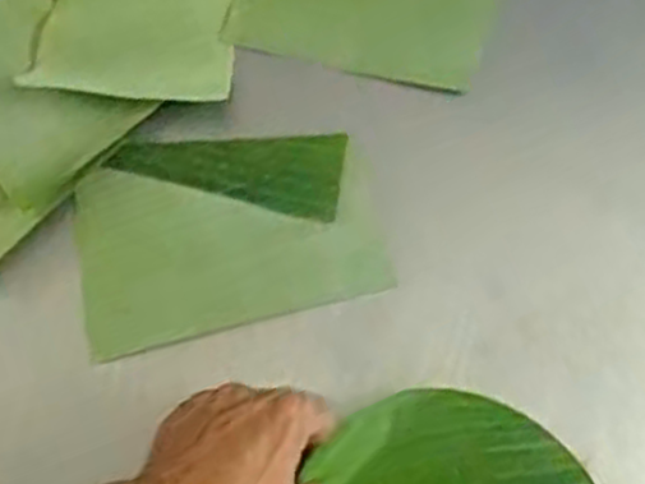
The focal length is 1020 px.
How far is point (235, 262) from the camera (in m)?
0.61
